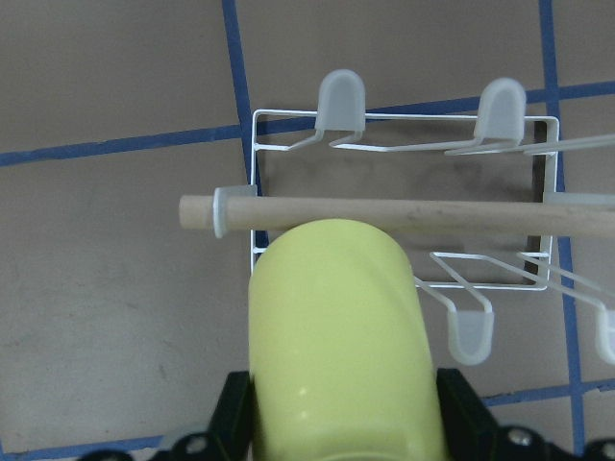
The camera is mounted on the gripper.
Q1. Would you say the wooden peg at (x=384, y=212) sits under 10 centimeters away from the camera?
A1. no

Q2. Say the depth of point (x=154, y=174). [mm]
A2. 341

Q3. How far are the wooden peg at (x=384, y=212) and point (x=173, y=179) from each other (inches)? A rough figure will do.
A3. 9

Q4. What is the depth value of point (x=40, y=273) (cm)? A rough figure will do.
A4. 35

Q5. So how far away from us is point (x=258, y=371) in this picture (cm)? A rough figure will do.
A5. 15

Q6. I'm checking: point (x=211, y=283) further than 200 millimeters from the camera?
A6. yes

